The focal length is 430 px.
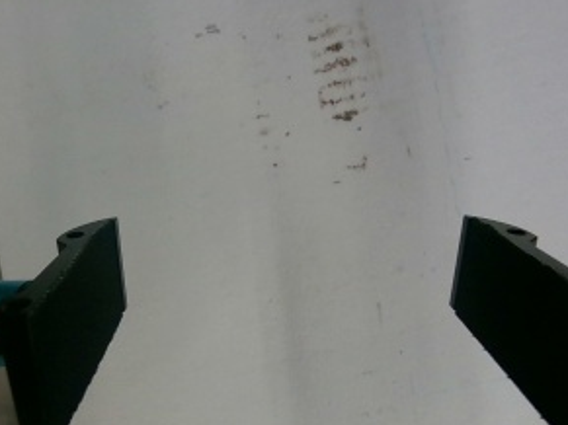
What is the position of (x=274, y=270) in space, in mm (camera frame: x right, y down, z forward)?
(-7, 38, 280)

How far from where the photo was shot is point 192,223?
27.5cm

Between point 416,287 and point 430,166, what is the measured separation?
0.081 metres

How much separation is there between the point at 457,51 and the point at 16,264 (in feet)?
1.062

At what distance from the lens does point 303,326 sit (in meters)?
0.282

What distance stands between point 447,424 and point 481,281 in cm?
23.8

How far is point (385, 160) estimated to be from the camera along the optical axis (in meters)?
0.288

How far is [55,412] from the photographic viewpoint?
0.220 feet

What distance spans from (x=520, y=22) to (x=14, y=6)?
0.335m

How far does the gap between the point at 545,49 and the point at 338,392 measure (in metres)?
0.266

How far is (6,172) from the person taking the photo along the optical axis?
0.262 metres

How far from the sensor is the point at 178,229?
0.274 metres

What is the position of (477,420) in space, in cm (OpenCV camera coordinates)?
(12.7, 13.8, 29.2)

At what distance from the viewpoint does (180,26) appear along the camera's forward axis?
0.899 ft

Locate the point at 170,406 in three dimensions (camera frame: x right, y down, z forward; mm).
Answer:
(-75, 128, 273)

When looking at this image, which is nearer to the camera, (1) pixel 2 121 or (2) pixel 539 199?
(1) pixel 2 121

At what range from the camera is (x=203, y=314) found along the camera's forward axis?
0.276m

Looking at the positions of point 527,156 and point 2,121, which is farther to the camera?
point 527,156

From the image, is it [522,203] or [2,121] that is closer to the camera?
[2,121]

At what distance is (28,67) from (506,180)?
0.325 meters

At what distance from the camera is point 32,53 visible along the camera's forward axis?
26.4 centimetres
